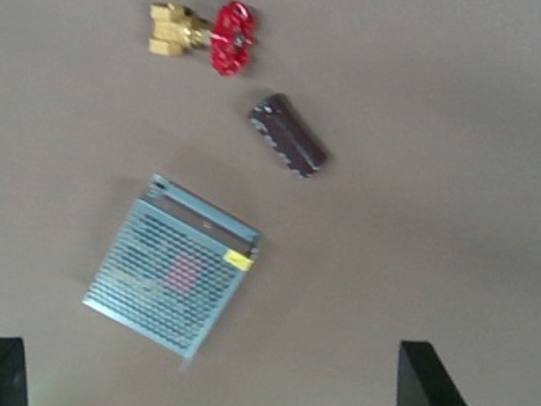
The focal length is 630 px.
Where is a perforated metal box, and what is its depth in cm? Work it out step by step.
Pixel: (178, 260)
Opposite edges: (140, 332), (209, 204)
Size in the image = sqrt((209 - 140)^2 + (332 - 204)^2) = 145 px
True size ≈ 12.2 cm
Depth = focal length * true size / size in the image = 630 * 12.2 / 145 = 53.0 cm
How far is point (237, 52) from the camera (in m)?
0.44
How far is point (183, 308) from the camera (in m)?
0.51
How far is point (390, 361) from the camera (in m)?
0.54
